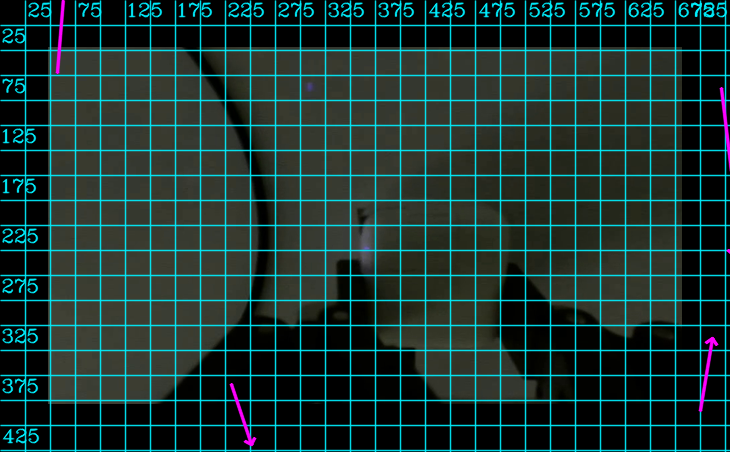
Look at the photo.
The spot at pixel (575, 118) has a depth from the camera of 6.9 in.
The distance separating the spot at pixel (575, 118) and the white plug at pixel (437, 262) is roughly 3.0 in.
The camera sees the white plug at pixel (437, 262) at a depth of 5.9 in.
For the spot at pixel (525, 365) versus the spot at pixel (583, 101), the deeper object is the spot at pixel (583, 101).
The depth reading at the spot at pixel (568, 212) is 7.3 in.
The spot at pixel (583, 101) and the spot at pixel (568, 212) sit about 1.6 in from each other.
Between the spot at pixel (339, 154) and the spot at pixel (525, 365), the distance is 3.7 in.
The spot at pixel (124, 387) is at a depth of 7.9 in.
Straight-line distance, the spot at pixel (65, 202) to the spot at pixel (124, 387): 3.2 in.
